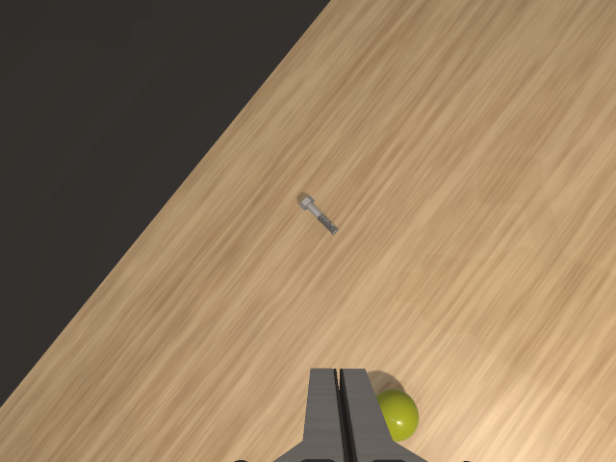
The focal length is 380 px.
The bolt at x=318, y=214 or the ball at x=398, y=413, farther from camera?
bolt
Distance from camera to the point at x=146, y=202 minus distance to the point at x=612, y=70: what is it? (in centimetres)
85.7
Along the viewing direction, how far away is the point at x=179, y=16? (in centimetres)
134.0
